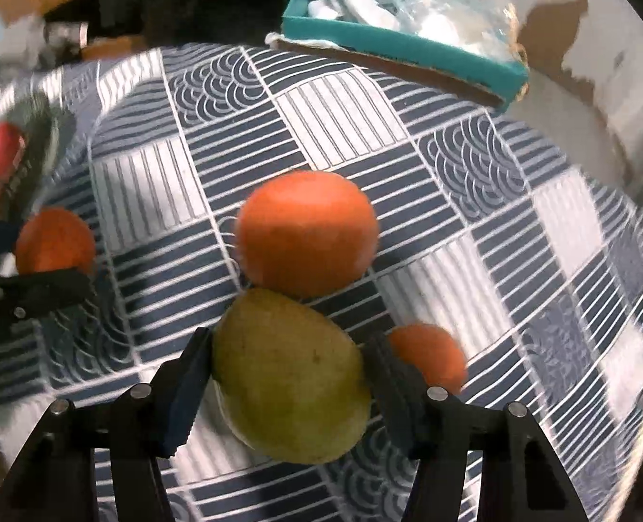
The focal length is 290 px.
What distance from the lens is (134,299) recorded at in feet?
0.485

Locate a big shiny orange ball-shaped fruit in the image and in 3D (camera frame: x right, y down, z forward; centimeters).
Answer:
[307, 233], at (-0.5, -1.0, 10.8)

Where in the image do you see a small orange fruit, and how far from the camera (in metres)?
(430, 353), 0.120 metres

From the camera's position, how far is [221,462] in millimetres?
122

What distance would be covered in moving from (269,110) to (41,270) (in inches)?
7.02

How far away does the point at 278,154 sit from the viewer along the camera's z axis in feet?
0.609

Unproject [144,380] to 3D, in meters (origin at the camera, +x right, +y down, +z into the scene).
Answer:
(-0.098, 0.069, 0.134)

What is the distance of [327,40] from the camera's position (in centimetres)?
30.5

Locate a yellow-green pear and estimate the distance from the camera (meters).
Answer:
(291, 377), 0.089 meters

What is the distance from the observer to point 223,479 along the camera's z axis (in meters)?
0.118

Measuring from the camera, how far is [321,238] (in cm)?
10.8

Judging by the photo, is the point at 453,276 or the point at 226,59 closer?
the point at 453,276

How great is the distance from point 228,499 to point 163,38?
91.7cm

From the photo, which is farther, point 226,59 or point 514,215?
point 226,59

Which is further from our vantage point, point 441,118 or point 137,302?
point 441,118

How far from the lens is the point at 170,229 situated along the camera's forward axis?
6.45 inches

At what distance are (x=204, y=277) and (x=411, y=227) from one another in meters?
0.128

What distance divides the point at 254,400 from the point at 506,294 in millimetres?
167

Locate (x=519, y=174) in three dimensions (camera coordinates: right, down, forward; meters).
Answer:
(0.153, -0.064, 0.180)

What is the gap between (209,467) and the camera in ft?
0.392
